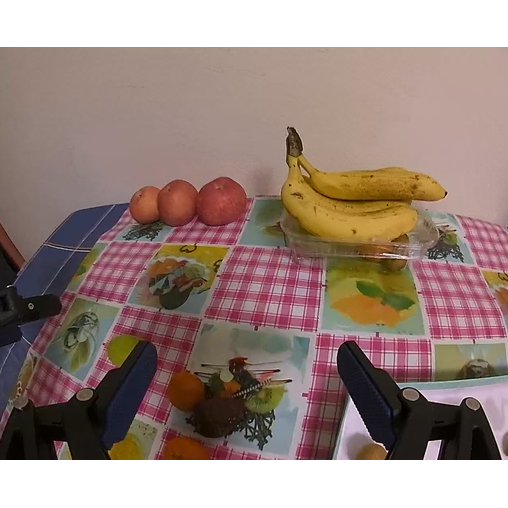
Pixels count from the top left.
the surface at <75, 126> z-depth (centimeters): 41.0
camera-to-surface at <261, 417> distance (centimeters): 18.0
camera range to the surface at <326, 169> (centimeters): 36.9
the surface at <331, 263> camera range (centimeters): 29.5
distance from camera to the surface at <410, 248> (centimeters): 22.8
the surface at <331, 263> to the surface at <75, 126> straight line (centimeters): 60.9
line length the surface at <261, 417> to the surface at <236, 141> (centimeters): 38.6
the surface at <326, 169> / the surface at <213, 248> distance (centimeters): 21.4
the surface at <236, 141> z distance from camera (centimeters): 38.1
